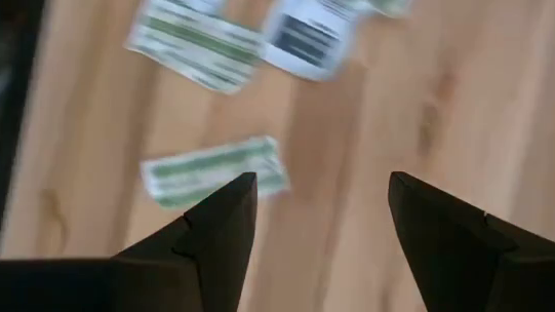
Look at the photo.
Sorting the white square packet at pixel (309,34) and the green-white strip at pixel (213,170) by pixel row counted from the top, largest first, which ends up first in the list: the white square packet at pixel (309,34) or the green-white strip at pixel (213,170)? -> the green-white strip
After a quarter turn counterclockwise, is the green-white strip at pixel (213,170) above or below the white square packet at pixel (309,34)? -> below
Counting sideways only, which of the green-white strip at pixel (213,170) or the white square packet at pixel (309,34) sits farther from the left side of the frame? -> the white square packet
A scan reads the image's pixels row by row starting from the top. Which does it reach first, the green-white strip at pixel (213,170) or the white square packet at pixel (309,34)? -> the white square packet
